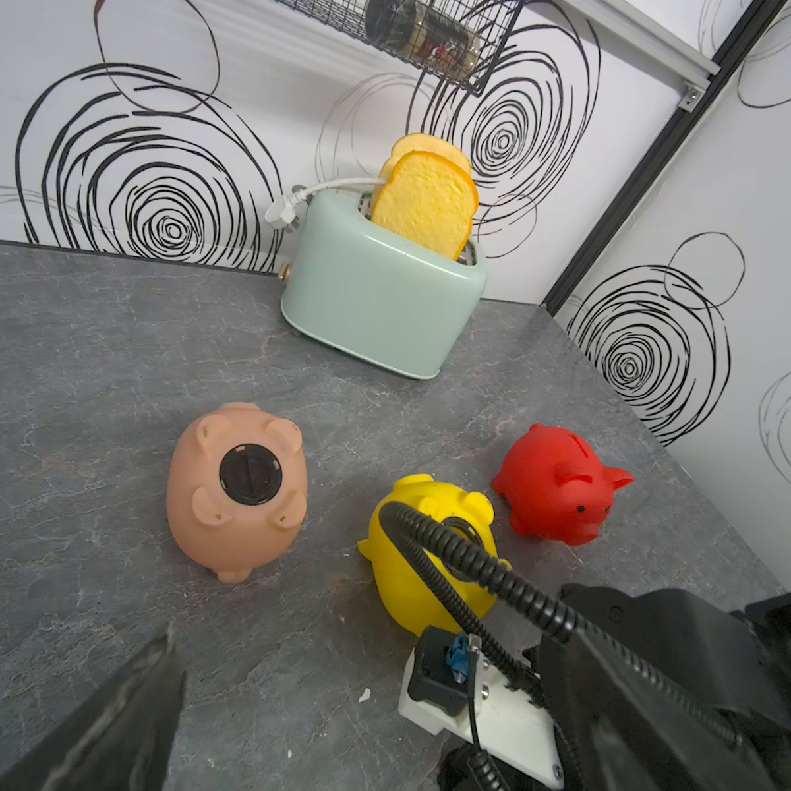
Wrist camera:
Q: A crop window starts centred on the image; to bring it closer to the red piggy bank @ [557, 484], should it slide left or right?
A: right
Q: If the pale pink piggy bank @ [237, 468] is towed to the left on screen, is it being pulled toward the red piggy bank @ [557, 484]?
A: no
